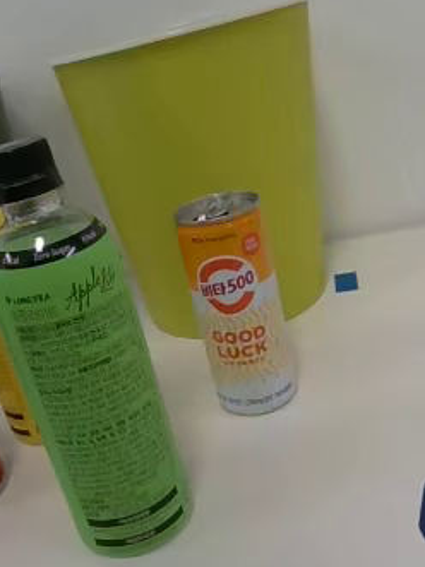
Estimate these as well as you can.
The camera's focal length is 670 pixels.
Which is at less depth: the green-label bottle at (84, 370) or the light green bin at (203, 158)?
the green-label bottle

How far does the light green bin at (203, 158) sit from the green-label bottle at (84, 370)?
around 8.9 inches

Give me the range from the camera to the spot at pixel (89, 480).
around 12.3 inches

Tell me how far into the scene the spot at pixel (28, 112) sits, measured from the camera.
around 25.2 inches

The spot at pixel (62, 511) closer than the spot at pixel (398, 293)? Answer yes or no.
yes

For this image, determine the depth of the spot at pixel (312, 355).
around 19.0 inches

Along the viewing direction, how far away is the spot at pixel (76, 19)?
around 23.6 inches

